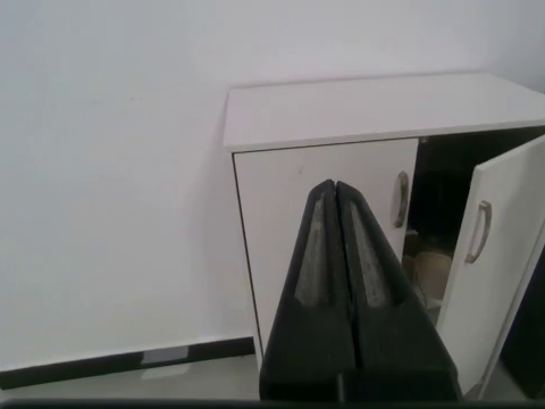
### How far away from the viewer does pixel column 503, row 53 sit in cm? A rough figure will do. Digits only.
68

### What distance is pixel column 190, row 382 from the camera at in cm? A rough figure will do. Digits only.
102

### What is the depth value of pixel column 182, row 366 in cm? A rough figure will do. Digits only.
106

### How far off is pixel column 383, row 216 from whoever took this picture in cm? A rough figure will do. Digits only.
54

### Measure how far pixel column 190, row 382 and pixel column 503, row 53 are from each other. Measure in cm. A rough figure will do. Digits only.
108

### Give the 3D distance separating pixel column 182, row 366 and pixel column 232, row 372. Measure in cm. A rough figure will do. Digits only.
14

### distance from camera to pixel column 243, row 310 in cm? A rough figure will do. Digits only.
100

